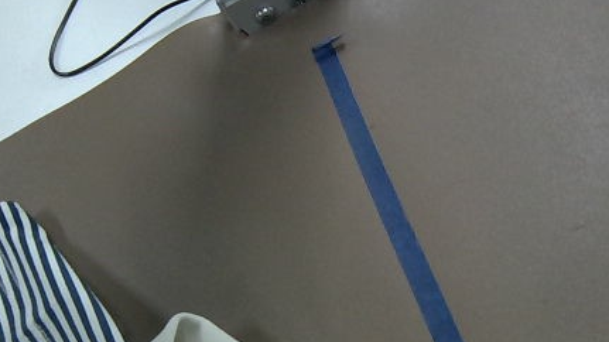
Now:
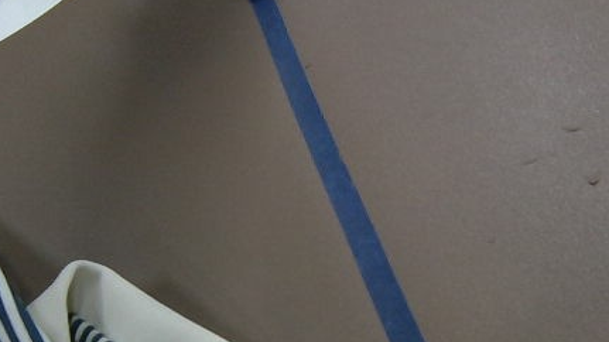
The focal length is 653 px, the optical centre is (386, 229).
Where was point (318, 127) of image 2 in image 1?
[384, 187]
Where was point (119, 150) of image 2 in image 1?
[204, 203]
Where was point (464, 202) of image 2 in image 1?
[519, 264]
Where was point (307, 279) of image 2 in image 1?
[380, 331]
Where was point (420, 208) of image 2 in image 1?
[480, 268]
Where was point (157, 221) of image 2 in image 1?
[243, 271]
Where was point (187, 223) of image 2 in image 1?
[270, 275]
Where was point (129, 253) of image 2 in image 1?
[219, 301]
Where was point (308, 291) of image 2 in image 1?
out of view
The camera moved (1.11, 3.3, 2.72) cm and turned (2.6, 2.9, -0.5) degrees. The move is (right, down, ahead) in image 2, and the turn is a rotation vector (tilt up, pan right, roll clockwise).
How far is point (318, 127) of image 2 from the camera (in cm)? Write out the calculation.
Same point in image 1: (384, 187)
Lens distortion: small
With the camera's turn undone = (384, 187) rotated by (-2.6, -2.9, 0.5) degrees = (351, 216)
Disparity in y = 216 − 127 = 89 px
Pixels from centre = 216 − 229 = -13 px
Depth = (focal length × move down − pixels from centre × move ahead) ÷ disparity = (653 × 3.3 − (-13) × 2.72) ÷ 89 = (2154.9 − (-35.36)) ÷ 89 = 2190.26 ÷ 89 = 24.6 cm
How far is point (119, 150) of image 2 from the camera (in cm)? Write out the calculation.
Same point in image 1: (204, 203)
Lens distortion: small
With the camera's turn undone = (204, 203) rotated by (-2.6, -2.9, 0.5) degrees = (168, 231)
Disparity in y = 231 − 150 = 81 px
Pixels from centre = 231 − 229 = 2 px
Depth = (focal length × move down − pixels from centre × move ahead) ÷ disparity = (653 × 3.3 − 2 × 2.72) ÷ 81 = (2154.9 − 5.44) ÷ 81 = 2149.46 ÷ 81 = 26.5 cm
